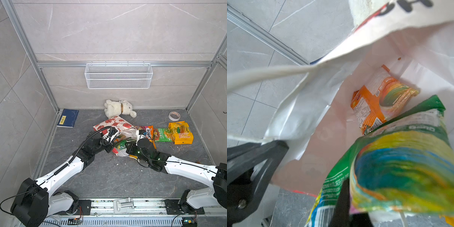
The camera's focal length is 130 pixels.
more remote of the spot at [229, 170] and the orange packet near [374, 102] ... The orange packet near [374, 102].
the spot at [313, 31] z distance from camera ... 569 millimetres.
the spot at [306, 10] vs the spot at [350, 200] closest ... The spot at [350, 200].
nearer to lens (the spot at [228, 106] / the spot at [360, 28]) ... The spot at [360, 28].
the spot at [228, 111] z-depth ... 542 millimetres.
distance from the spot at [228, 106] to the orange packet near [374, 102] ... 593 millimetres.
Euclidean distance the spot at [350, 200] to the spot at [306, 10] ... 600 millimetres.
true distance the spot at [313, 31] to the spot at [228, 111] ... 459 millimetres.
